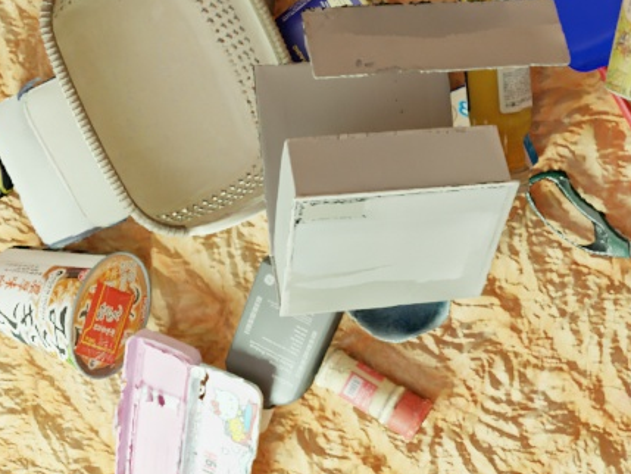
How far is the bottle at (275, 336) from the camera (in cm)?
126.9
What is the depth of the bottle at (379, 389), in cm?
125.6
